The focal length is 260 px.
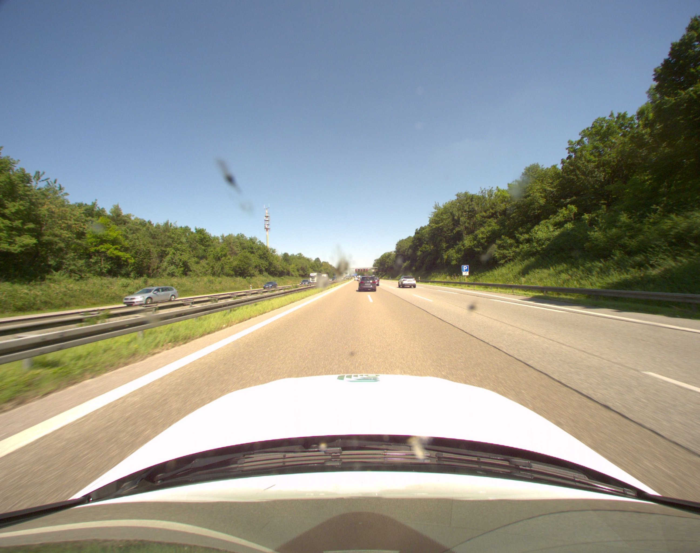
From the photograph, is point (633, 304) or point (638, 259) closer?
point (633, 304)

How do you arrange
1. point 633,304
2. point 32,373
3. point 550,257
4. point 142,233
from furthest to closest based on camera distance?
1. point 142,233
2. point 550,257
3. point 633,304
4. point 32,373

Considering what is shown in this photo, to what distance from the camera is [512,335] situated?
651cm

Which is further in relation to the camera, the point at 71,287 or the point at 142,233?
the point at 142,233

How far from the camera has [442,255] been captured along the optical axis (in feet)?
197

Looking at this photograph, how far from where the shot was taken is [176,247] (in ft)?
154

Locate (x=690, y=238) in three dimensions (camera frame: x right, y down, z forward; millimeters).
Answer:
(19538, -2105, 15270)

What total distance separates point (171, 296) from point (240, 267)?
45.7 m

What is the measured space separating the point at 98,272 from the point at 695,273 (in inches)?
2086

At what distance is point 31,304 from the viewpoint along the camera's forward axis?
69.5 ft

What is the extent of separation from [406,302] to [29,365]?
1391cm

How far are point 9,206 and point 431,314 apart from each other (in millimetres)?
35992

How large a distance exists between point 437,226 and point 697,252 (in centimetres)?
4479

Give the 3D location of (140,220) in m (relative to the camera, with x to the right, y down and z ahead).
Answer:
(-45.51, -11.37, 55.54)

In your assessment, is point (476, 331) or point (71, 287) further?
point (71, 287)

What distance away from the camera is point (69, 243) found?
29.2m

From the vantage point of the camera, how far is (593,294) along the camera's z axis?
1659 centimetres

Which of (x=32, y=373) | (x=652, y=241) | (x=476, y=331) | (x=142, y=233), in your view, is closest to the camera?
(x=32, y=373)

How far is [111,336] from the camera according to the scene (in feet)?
16.2

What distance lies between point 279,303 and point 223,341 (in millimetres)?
7169

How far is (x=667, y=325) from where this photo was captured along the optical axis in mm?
7610

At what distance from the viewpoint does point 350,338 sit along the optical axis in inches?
256

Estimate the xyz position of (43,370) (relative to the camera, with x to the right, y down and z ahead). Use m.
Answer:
(-4.57, 1.38, 3.84)
